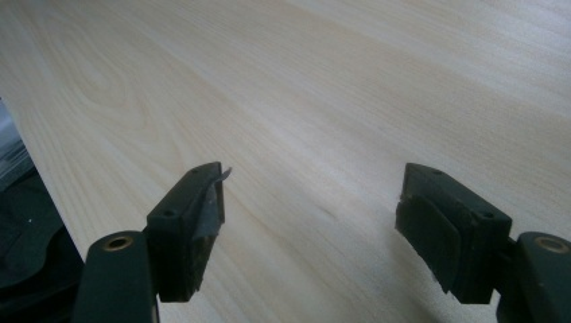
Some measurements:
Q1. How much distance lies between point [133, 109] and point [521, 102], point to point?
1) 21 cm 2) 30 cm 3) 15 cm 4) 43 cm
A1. 1) 21 cm

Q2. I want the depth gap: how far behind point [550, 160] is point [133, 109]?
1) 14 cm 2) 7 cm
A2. 2) 7 cm

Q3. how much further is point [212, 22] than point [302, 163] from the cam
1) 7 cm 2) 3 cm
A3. 1) 7 cm

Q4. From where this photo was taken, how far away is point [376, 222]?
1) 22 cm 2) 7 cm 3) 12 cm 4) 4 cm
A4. 3) 12 cm

